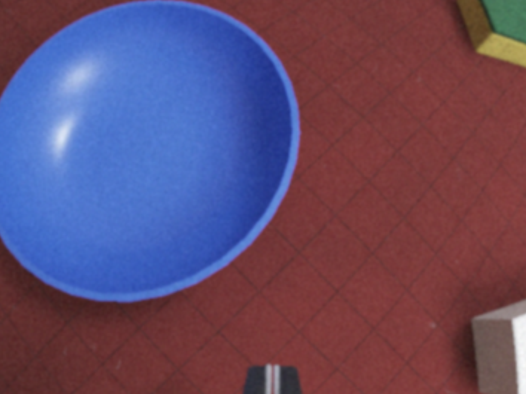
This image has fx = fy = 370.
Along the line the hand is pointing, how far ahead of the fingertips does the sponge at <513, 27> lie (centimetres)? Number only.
18.3
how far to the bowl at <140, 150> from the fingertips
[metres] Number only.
0.141
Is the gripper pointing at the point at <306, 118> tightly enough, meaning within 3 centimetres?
No.
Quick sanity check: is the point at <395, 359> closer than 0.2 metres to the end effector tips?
Yes.
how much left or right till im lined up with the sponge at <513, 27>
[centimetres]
18.9 to the right
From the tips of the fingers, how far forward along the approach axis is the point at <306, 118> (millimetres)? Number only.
138
